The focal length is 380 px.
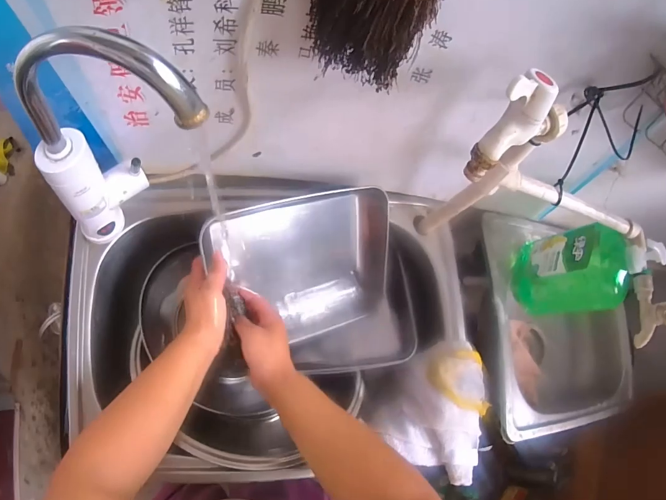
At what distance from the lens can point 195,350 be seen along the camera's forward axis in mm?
373

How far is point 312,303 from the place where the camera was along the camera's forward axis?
1.789ft

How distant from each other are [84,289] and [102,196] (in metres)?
0.134

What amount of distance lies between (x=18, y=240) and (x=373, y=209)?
4.397 ft

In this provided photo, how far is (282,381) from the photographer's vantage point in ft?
1.268

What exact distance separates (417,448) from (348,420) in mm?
168

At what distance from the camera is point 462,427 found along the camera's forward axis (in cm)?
45.1

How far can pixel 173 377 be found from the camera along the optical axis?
34.2 centimetres

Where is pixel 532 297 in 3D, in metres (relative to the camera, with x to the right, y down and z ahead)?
(0.346, 0.066, 0.589)

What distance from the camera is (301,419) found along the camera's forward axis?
35.4cm

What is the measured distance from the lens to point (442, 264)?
0.549 metres

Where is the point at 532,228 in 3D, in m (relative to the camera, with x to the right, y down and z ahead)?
(0.390, -0.052, 0.670)

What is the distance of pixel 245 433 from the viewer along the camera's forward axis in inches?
21.47

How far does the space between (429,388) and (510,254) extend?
0.290 metres

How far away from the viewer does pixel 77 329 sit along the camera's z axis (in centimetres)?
37.4

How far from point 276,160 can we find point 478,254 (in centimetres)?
38.8

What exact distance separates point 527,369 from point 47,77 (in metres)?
0.868

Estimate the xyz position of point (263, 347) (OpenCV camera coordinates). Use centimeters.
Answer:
(-7.3, 10.5, 39.8)
